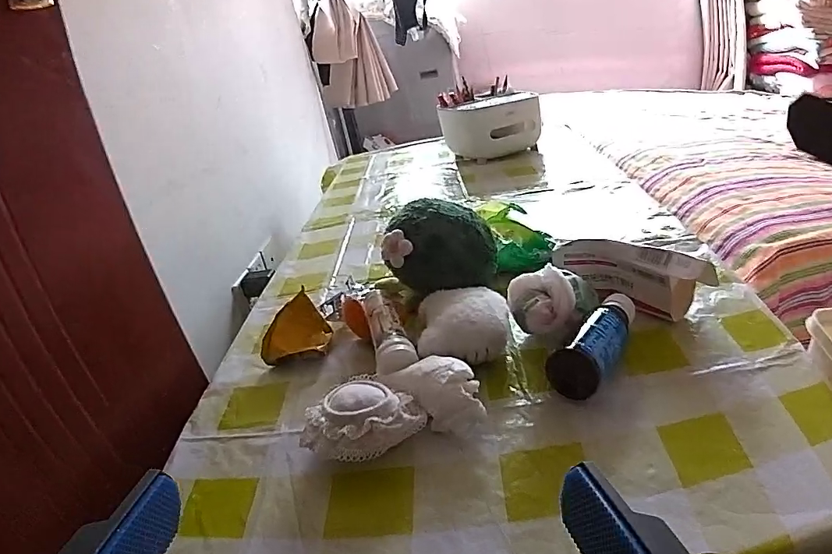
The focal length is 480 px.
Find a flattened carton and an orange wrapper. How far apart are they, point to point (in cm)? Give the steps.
Flattened carton: pixel (635, 273), depth ≈ 36.4 cm
Orange wrapper: pixel (296, 335), depth ≈ 44.6 cm
Difference across the image ≈ 30.1 cm
Depth difference = 44.6 - 36.4 = 8.2 cm
Straight-line distance = sqrt(difference across the image^2 + depth difference^2) = sqrt(30.1^2 + 8.2^2) = 31.2 cm
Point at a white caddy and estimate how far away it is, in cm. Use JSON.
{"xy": [487, 125], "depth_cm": 83.1}
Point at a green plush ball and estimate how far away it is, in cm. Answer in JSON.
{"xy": [440, 245], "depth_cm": 41.3}
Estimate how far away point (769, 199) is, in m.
0.494
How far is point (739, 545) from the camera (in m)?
0.186
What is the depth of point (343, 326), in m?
0.478
